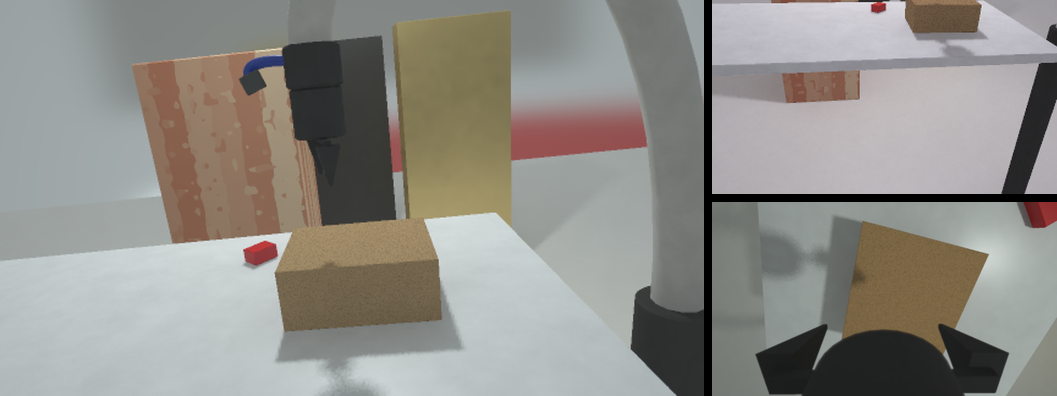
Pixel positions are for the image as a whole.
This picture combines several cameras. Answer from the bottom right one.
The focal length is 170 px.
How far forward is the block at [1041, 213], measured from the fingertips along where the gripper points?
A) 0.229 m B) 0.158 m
B
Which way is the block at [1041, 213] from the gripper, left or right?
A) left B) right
B
